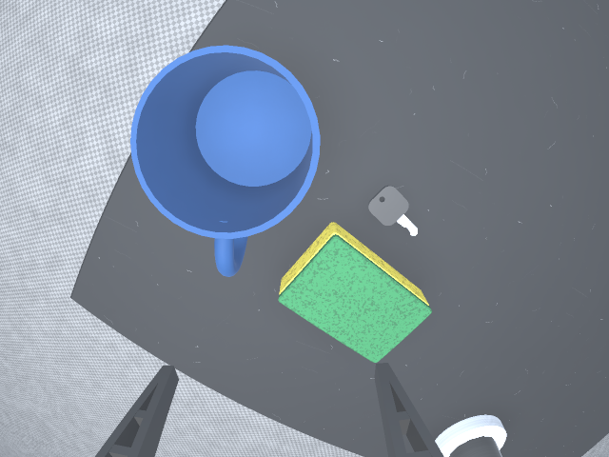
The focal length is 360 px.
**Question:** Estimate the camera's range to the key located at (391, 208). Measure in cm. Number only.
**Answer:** 24.4

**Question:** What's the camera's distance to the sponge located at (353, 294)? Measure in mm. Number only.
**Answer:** 236

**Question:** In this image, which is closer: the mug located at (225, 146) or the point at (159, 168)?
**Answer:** point at (159, 168)

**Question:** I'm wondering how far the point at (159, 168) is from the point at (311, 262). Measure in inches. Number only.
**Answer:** 4.4

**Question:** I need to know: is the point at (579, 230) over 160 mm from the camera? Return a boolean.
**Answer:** true

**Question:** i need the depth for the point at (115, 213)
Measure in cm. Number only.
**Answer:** 25.1

